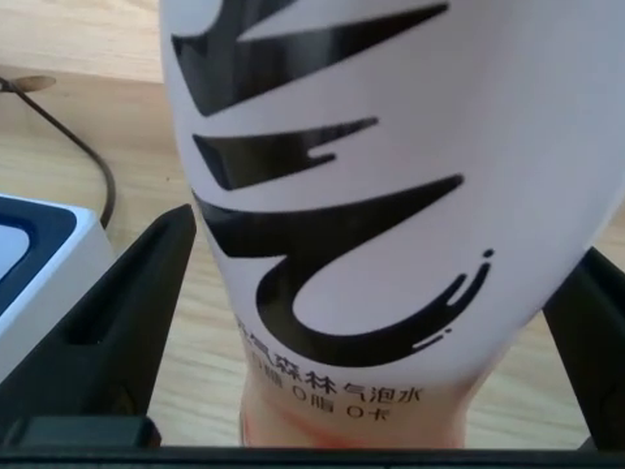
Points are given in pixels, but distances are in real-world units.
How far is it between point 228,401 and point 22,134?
0.985ft

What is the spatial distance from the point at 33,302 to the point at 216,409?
0.252 ft

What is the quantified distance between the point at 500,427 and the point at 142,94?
0.365 meters

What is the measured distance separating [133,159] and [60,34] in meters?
0.134

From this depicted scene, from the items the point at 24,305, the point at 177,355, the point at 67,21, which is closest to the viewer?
the point at 24,305

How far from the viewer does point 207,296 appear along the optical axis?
0.210 metres

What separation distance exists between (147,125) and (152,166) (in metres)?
0.069

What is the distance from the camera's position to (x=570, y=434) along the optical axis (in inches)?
6.40

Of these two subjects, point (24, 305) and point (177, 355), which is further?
point (177, 355)

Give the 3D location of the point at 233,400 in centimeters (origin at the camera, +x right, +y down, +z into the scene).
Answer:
(-3.1, 6.6, 17.0)

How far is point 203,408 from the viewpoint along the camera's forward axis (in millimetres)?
166

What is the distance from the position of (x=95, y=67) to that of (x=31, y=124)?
71 millimetres

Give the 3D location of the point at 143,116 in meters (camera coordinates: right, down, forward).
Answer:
(-0.149, -0.104, 0.379)

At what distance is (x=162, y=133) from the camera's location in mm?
359

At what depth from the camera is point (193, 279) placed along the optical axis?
21.9 centimetres

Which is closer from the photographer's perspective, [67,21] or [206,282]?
[206,282]

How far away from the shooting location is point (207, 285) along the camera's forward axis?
21.5 cm

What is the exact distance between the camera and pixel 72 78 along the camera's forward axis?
379mm

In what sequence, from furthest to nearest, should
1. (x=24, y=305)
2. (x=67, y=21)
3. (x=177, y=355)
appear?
(x=67, y=21)
(x=177, y=355)
(x=24, y=305)

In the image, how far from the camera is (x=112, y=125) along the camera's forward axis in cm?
36.4

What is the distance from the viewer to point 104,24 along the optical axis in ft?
1.120

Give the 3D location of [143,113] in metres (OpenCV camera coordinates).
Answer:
(-0.149, -0.107, 0.380)
